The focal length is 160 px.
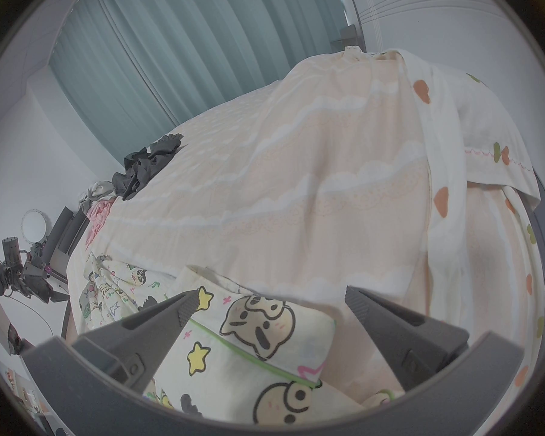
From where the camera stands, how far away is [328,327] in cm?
8.3

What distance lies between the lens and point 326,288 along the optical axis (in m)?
0.095

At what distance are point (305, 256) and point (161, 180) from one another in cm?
47.4

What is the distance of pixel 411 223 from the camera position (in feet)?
0.257

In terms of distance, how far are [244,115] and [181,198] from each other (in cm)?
36.4

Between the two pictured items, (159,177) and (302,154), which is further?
(159,177)

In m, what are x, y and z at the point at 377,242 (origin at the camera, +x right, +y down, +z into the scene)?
(0.067, 0.016, 0.088)

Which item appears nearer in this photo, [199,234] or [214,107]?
[199,234]

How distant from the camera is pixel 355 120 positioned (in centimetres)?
10.8

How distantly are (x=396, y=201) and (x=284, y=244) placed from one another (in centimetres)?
8.6

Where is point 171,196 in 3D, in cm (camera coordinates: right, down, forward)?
(-20.8, -4.4, 28.4)

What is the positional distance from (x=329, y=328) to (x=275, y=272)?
0.180ft

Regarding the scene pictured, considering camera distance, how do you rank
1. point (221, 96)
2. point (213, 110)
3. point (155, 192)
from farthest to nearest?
1. point (221, 96)
2. point (213, 110)
3. point (155, 192)

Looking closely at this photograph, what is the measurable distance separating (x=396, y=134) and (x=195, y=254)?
0.741 ft

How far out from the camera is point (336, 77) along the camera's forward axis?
12.8cm

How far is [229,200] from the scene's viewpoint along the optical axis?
188 millimetres

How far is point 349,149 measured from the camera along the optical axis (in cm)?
10.9

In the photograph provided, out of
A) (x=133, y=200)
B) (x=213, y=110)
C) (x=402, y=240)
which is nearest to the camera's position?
(x=402, y=240)

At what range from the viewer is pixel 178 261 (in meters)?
0.175

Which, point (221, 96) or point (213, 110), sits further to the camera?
point (221, 96)

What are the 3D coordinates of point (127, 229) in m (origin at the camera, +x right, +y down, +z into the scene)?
(-0.371, 0.031, 0.308)

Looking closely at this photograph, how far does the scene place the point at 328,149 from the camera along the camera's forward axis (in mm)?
117
